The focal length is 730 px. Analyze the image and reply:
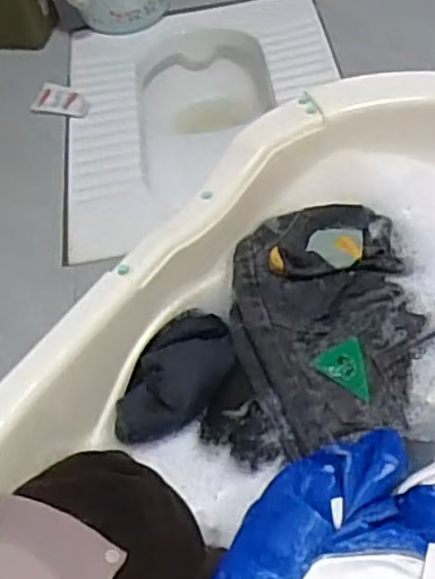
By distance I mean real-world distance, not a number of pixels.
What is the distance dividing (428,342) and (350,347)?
78 mm

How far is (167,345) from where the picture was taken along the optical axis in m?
0.666

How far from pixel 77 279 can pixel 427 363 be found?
0.487m

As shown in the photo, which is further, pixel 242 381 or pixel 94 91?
pixel 94 91

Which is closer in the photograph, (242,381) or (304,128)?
(242,381)

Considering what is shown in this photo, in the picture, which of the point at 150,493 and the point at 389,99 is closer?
the point at 150,493

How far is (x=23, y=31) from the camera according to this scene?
132.6 cm

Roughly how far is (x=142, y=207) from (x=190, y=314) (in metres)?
0.401

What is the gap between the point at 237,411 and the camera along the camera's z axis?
0.637 m

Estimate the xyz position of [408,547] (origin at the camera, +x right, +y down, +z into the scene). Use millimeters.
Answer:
(133, 180, 498)

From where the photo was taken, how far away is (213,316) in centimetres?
69.1

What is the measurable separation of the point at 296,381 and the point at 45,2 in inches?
39.49

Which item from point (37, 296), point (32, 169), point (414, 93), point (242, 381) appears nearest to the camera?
point (242, 381)

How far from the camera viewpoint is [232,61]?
1.348 metres

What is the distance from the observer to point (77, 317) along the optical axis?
0.636 m

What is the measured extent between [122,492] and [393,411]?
241 millimetres

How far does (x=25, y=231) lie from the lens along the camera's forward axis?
41.20 inches

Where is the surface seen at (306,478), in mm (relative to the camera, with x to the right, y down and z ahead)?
(71, 150, 573)

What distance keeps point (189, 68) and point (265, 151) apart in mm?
678

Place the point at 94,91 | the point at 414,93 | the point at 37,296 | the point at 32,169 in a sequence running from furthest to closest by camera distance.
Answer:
the point at 94,91 > the point at 32,169 > the point at 37,296 > the point at 414,93

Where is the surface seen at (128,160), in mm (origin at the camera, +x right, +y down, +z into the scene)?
(-132, -194, 1108)

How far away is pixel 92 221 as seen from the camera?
3.409 feet

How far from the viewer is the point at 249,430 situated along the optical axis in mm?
626
